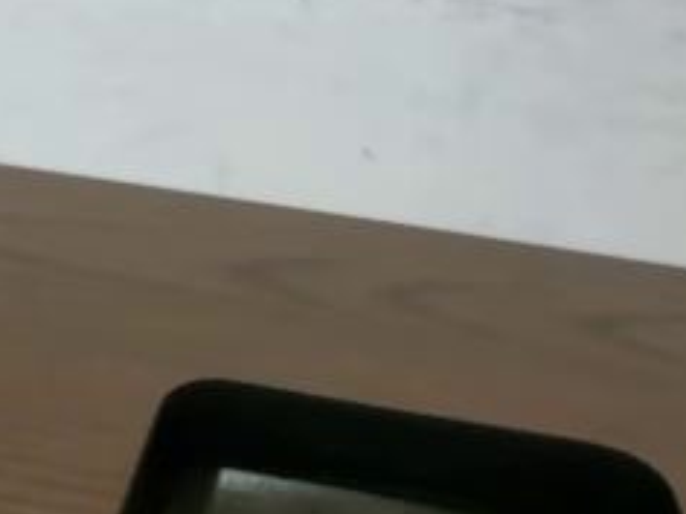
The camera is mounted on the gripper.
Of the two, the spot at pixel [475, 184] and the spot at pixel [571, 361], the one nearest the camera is the spot at pixel [571, 361].
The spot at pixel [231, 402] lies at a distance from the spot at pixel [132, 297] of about 15 centimeters.
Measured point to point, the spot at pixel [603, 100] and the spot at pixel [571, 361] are 17 centimeters apart.
